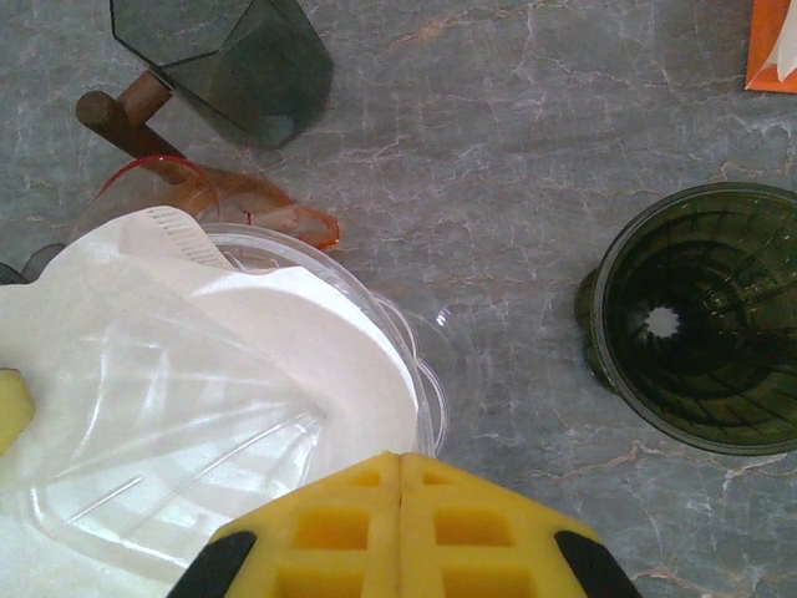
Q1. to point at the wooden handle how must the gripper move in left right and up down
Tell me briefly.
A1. 14.5 centimetres to the left and 4.5 centimetres up, roughly.

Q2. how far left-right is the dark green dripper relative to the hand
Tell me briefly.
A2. Something like 15.5 centimetres to the right.

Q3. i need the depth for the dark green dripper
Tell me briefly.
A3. The depth is 25.6 centimetres.

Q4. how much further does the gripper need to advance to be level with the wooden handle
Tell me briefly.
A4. Approximately 18.6 centimetres.

